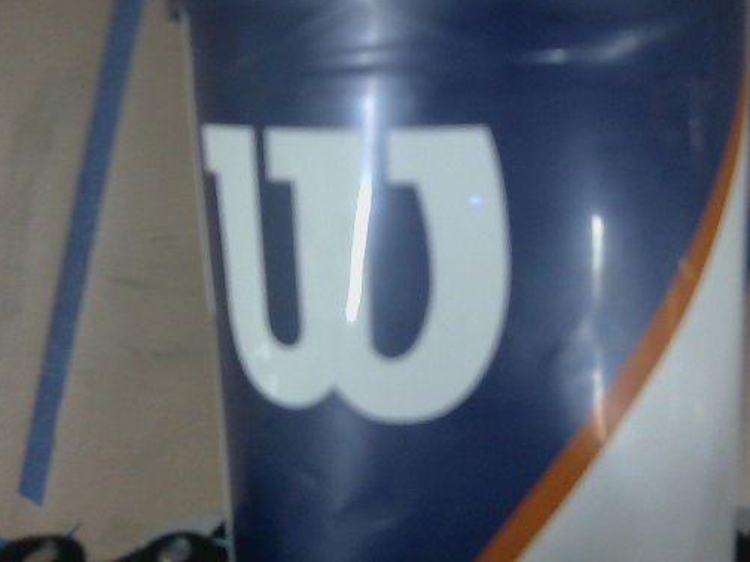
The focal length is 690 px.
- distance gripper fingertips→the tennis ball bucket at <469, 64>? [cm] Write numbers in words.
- ten centimetres
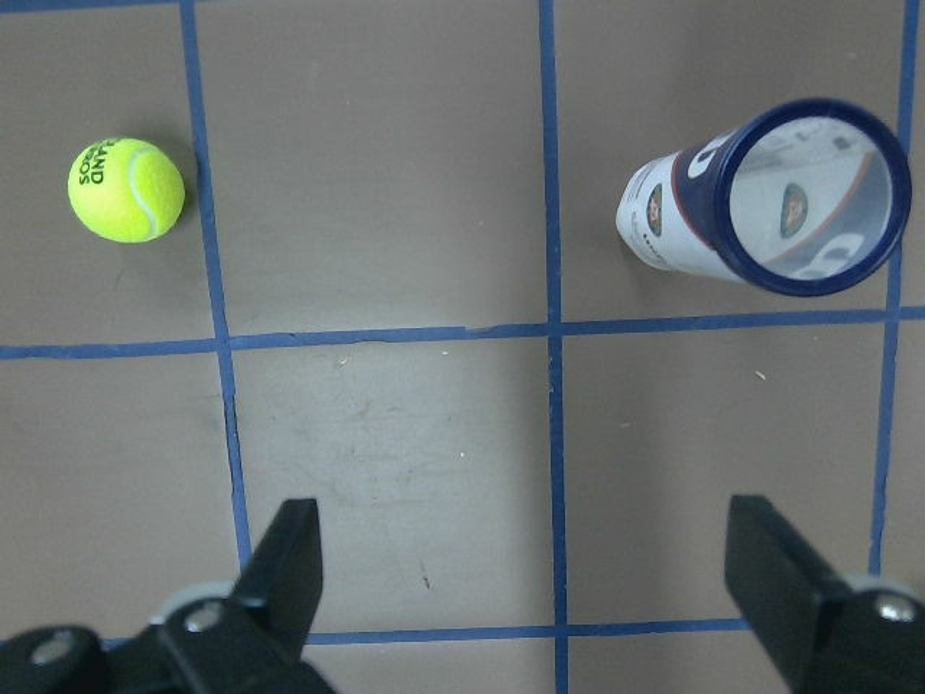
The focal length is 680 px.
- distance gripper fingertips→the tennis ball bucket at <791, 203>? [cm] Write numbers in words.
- twenty-three centimetres
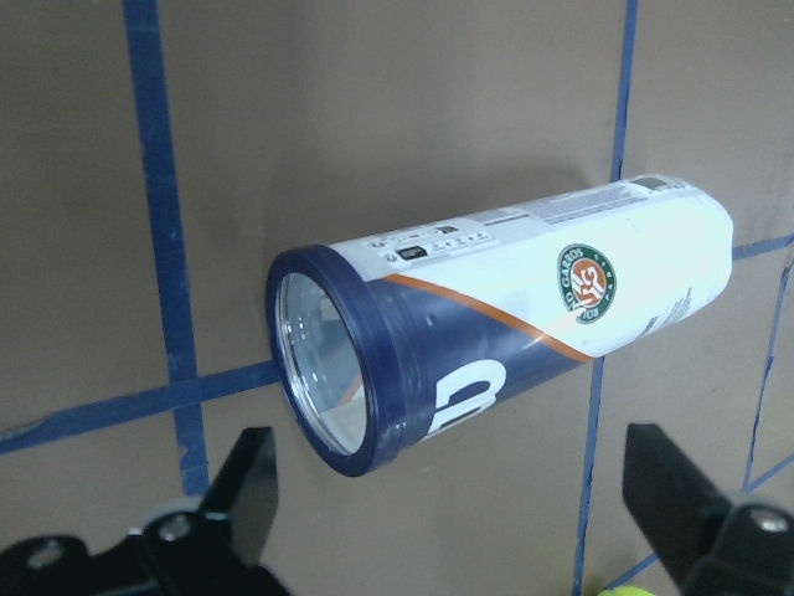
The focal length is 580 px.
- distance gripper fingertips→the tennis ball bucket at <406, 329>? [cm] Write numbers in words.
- three centimetres
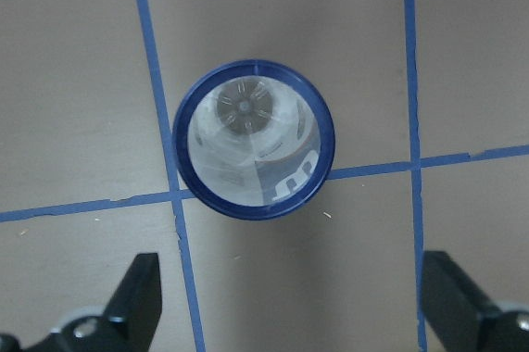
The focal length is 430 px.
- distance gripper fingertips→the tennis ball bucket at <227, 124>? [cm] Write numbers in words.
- twenty-five centimetres
